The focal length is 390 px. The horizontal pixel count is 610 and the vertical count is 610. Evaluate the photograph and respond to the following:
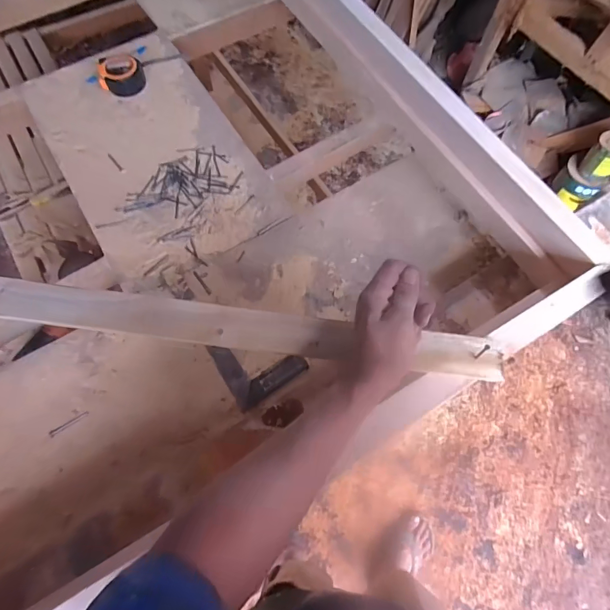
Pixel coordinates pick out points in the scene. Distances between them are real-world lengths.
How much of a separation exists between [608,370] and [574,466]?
37.2 centimetres

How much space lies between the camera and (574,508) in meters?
1.197

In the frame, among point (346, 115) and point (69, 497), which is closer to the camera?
point (69, 497)

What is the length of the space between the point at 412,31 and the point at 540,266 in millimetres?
1675

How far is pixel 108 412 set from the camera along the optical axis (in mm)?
519

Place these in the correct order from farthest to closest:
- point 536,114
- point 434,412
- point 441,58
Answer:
point 441,58 → point 536,114 → point 434,412

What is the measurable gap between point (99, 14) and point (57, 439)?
1.743m

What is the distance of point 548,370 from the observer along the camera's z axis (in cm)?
136.6

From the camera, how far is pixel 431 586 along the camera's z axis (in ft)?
3.670

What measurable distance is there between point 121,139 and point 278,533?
2.282ft

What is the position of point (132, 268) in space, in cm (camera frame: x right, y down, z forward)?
(-27.0, -5.6, 60.2)

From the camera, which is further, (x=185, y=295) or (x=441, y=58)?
(x=441, y=58)

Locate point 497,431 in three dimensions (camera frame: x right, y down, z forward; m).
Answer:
(0.641, 0.421, 1.280)

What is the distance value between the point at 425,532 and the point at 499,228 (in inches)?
39.04

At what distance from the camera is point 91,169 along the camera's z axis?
66.8 centimetres

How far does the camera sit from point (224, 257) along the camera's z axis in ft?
2.005

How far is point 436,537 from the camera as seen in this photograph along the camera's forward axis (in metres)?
1.161

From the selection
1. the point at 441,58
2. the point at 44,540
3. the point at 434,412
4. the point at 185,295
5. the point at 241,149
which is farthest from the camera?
the point at 441,58

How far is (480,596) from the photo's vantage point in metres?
1.114

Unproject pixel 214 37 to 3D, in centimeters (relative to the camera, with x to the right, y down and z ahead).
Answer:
(-20.3, -60.1, 86.5)

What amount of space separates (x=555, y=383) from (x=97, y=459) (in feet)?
4.698

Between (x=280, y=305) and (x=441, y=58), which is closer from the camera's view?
(x=280, y=305)

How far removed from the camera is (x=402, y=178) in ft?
2.179
